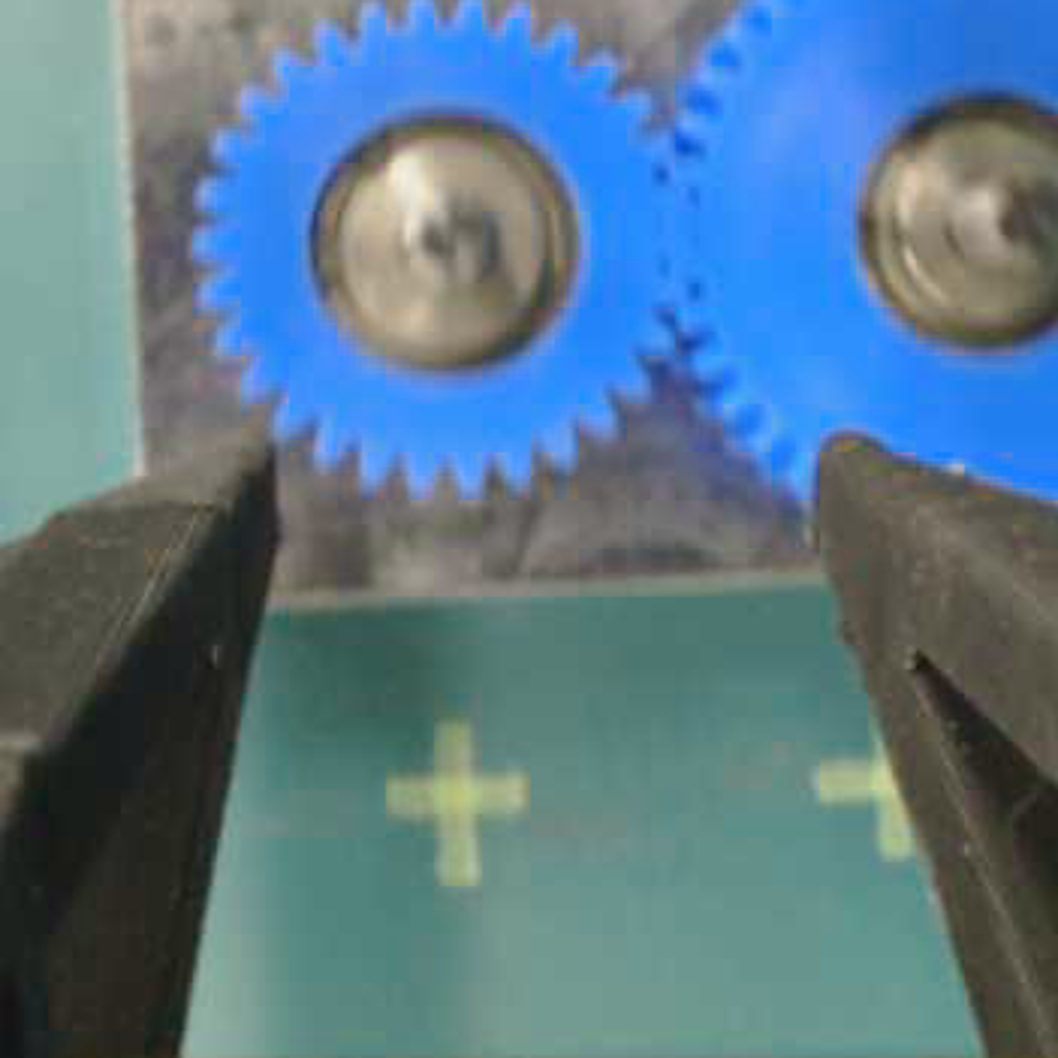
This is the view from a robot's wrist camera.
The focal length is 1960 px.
check: width of the small silver washer at (x=444, y=224) < 0.7 inches? Reply YES or NO.
Answer:
NO
Looking at this photo, what's the depth of the small silver washer at (x=444, y=224)? I need it in inches. A rough figure will do. Reply in plain English.
Answer:
Around 9 inches.
